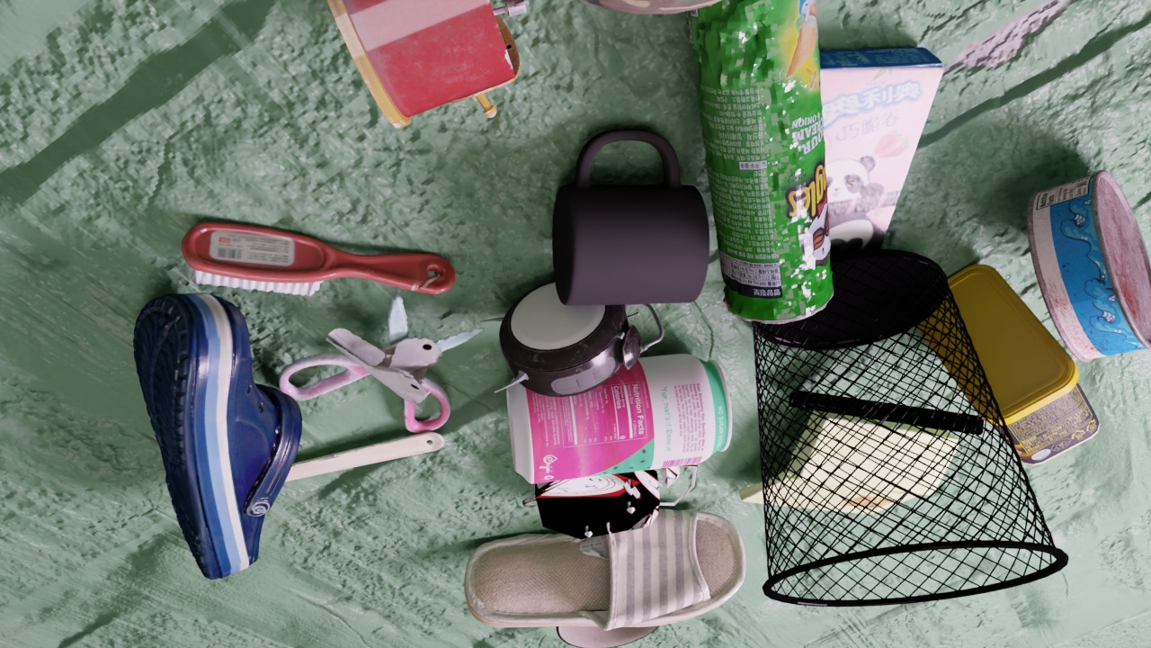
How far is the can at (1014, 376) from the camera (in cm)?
65.4
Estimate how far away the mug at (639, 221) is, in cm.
53.8
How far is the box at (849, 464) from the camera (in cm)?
78.8
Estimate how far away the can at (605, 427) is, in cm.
65.0
